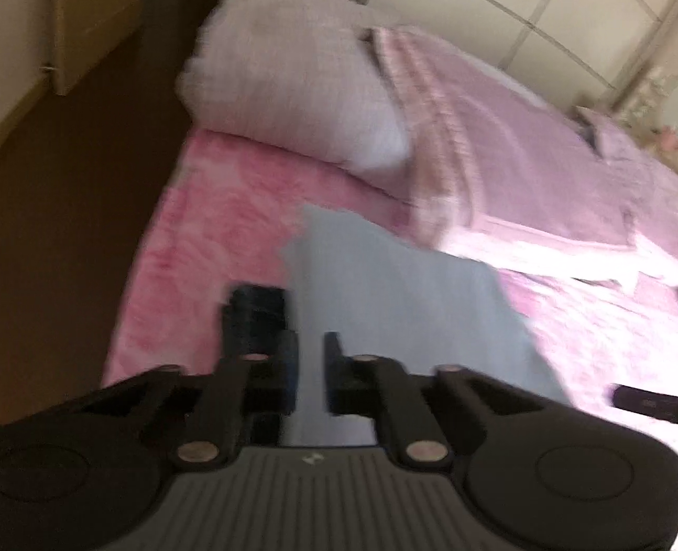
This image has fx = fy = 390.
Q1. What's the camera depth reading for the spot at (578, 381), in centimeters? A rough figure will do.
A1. 59

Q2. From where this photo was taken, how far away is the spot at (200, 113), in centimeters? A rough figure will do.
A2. 50

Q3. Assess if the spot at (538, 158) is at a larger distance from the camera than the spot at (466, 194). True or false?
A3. true

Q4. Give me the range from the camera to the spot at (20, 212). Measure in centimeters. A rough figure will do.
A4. 84

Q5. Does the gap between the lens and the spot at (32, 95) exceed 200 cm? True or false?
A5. false

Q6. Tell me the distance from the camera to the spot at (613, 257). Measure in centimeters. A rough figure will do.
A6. 70

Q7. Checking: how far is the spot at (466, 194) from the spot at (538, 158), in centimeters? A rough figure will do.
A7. 23

